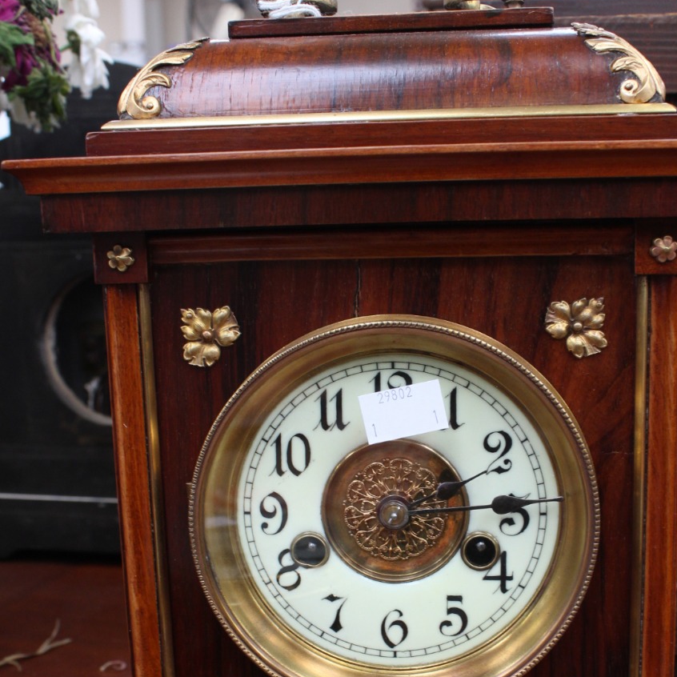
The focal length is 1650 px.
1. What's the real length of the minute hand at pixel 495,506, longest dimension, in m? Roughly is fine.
About 0.06 metres.
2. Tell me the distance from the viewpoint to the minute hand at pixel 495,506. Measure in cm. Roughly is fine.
About 63 centimetres.
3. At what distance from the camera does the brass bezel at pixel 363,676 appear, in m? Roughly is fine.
About 0.65 metres.
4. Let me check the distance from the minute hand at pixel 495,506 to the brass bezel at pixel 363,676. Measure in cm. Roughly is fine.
About 9 centimetres.
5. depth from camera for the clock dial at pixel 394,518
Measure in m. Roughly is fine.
About 0.63 metres.
